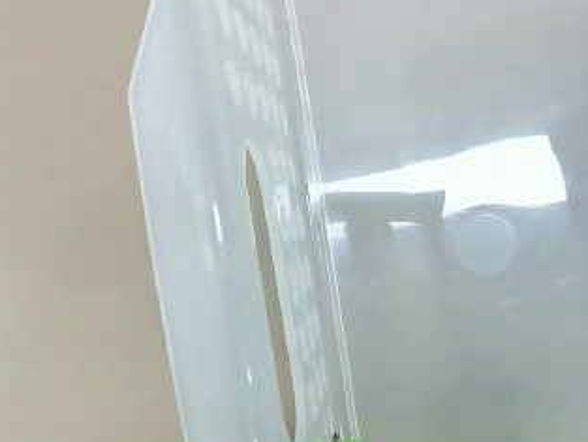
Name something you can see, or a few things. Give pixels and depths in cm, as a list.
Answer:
- wall [222, 181]: 10.1 cm

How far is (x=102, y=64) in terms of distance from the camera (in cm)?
22.2

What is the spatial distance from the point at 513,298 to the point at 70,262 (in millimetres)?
146

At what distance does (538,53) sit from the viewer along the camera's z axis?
180 mm

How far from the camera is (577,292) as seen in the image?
187 mm

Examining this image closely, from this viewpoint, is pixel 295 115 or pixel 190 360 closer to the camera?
pixel 190 360

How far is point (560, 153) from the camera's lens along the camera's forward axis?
18.6 cm

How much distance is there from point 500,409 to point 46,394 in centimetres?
15.8

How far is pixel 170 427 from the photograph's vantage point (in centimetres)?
21.9

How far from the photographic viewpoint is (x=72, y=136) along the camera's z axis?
0.225 metres

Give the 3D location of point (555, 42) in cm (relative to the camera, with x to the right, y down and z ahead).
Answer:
(7.3, -5.1, 17.9)

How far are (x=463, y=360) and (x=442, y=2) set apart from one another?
4.14 inches

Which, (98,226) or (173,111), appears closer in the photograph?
(173,111)

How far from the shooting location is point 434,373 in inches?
7.89

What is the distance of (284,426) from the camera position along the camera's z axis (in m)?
0.110

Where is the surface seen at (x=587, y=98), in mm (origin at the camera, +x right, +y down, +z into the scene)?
(83, -36, 180)

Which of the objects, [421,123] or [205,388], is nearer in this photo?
[205,388]

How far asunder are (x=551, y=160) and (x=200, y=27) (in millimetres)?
123
